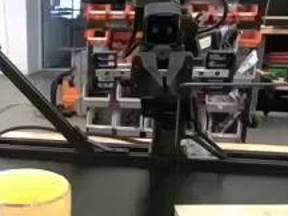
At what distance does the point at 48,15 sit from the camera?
4.54 m

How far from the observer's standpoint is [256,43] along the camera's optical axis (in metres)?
2.45

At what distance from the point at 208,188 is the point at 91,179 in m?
0.18

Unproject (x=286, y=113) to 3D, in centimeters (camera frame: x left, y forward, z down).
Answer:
(-117.9, 402.9, 6.9)

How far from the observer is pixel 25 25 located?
4.48 m

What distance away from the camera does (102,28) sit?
2459 millimetres

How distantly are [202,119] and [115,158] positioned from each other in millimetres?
166

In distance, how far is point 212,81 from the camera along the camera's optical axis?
0.62m

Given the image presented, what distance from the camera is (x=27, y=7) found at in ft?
14.62

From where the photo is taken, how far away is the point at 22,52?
447.3cm

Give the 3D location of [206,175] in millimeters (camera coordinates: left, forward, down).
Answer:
(-97, 730, 111)

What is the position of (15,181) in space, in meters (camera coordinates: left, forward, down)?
(0.120, 0.385, 0.068)

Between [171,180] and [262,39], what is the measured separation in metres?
1.97

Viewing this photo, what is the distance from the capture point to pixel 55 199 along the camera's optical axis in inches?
13.26

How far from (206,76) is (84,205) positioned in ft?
0.80

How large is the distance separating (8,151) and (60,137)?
0.424 ft

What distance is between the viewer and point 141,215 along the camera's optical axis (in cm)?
56.2

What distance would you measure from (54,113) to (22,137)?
129 millimetres
